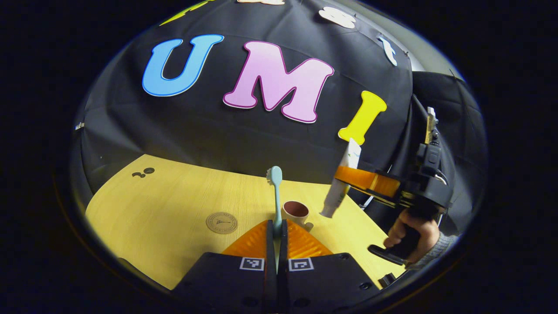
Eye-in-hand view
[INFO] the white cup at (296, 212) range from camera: 37 centimeters
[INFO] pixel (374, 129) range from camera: 59 centimeters
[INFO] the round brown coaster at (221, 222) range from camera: 34 centimeters
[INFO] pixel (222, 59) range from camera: 33 centimeters
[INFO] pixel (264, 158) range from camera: 60 centimeters
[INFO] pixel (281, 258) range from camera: 7 centimeters
